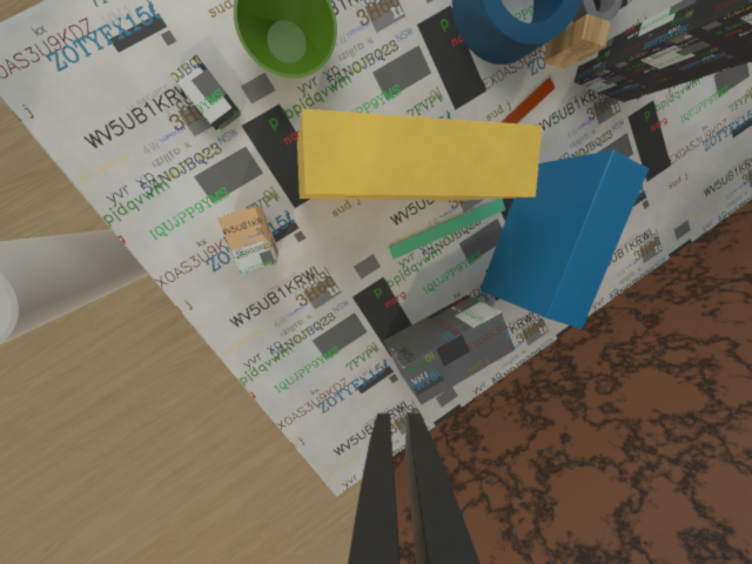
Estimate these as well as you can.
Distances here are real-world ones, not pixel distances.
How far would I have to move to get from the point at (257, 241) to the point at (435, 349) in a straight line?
190 millimetres
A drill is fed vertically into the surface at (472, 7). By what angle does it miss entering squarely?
90°
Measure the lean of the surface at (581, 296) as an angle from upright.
90°
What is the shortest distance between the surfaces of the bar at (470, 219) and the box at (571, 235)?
7 millimetres
